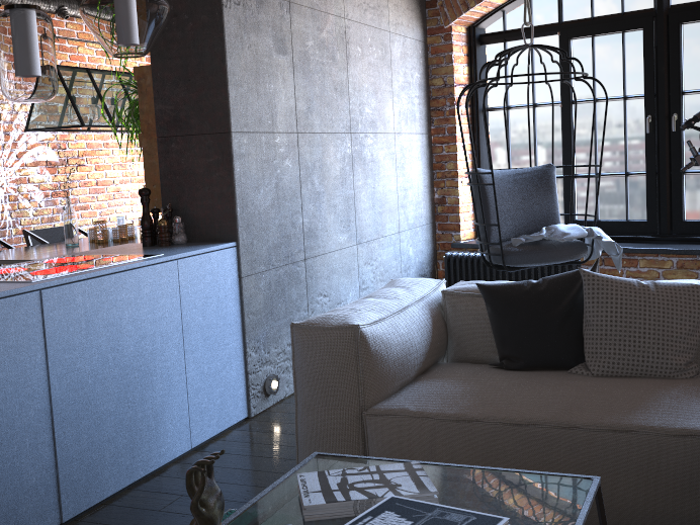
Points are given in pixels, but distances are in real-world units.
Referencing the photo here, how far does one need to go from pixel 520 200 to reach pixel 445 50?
2.13 metres

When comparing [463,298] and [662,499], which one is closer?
[662,499]

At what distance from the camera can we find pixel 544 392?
296cm

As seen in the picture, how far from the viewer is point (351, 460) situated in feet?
7.76

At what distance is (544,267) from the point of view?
5.99 meters

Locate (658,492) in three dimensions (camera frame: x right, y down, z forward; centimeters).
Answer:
(90, 67, 264)

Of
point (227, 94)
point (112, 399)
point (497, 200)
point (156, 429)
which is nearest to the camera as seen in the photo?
point (112, 399)

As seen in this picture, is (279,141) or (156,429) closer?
(156,429)

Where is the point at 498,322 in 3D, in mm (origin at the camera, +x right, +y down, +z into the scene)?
(551, 222, 3335)

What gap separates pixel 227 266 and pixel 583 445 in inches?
75.6

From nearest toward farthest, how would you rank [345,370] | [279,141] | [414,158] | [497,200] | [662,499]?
1. [662,499]
2. [345,370]
3. [279,141]
4. [497,200]
5. [414,158]

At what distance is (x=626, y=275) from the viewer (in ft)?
19.4

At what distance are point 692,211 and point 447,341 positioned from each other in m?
40.9

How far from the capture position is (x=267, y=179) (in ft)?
14.4

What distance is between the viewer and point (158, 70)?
4.18 meters

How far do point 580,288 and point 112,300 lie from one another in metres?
1.71

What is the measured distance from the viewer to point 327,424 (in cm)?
303

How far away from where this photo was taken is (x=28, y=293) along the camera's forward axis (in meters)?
2.93

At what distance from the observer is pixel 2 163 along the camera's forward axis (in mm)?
6834

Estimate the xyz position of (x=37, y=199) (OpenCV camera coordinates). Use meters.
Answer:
(-2.50, -0.50, 7.18)

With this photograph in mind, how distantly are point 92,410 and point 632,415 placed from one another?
72.6 inches

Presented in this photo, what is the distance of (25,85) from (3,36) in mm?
183

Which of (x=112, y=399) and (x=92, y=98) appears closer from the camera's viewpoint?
(x=112, y=399)
